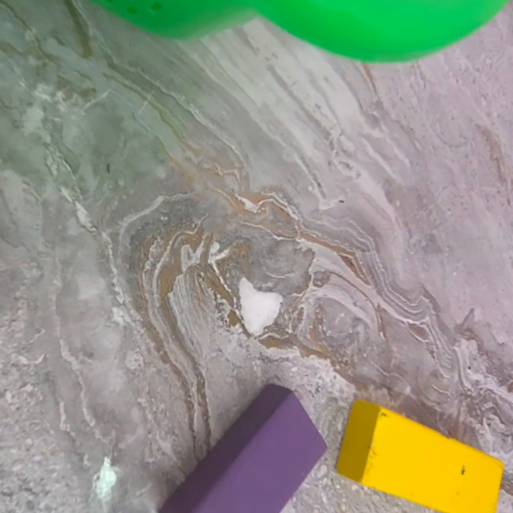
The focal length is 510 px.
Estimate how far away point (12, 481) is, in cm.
15.2
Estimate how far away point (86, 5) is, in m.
0.167
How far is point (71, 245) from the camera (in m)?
0.162
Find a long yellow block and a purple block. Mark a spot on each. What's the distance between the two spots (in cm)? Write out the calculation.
Long yellow block: pixel (400, 457), depth ≈ 21.1 cm
Purple block: pixel (253, 470), depth ≈ 17.6 cm
Difference in the image plane ≈ 6.5 cm
Depth difference = 21.1 - 17.6 = 3.5 cm
Total distance = sqrt(difference in the image plane^2 + depth difference^2) = sqrt(6.5^2 + 3.5^2) = 7.4 cm
